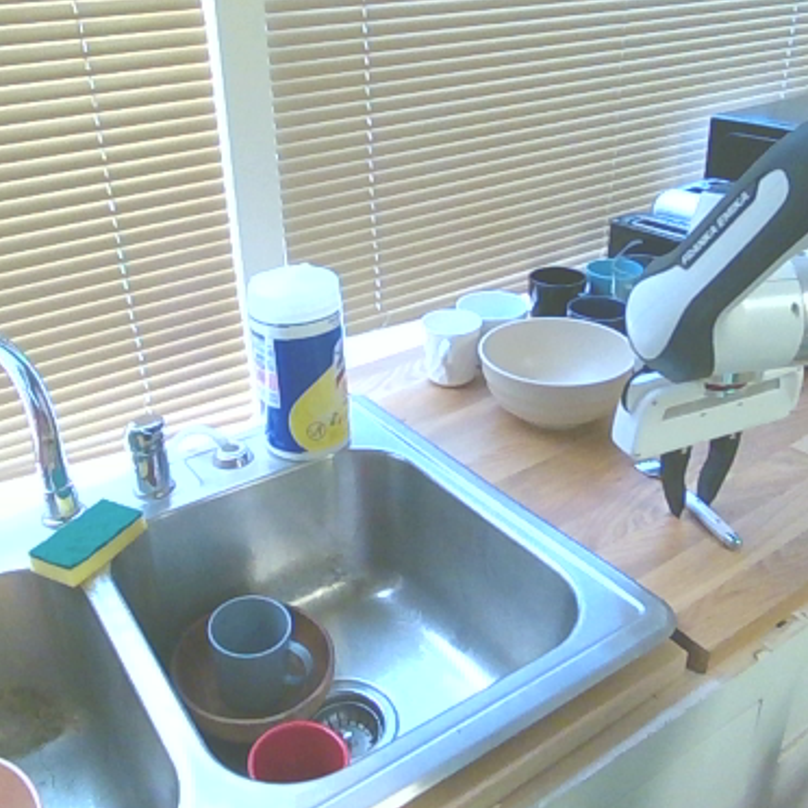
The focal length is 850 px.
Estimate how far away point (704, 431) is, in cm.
82.3
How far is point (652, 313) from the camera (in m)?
0.657
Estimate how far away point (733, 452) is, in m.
0.862
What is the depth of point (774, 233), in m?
0.542
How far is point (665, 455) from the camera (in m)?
0.847
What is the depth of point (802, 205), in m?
0.520
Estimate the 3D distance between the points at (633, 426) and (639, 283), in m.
0.171
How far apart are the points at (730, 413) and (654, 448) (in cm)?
8.7
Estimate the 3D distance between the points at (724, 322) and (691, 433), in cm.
22.6
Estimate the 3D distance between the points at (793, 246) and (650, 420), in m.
0.282
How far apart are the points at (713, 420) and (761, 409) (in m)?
0.058
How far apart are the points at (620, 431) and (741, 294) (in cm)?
24.8
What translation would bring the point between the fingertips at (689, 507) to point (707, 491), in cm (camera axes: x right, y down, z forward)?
1.8, -1.6, -0.1
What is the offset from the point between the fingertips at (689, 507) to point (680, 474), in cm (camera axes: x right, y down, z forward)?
-2.6, -4.2, -4.4
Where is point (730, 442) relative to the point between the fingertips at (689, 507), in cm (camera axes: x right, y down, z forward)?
2.6, -7.3, -3.8
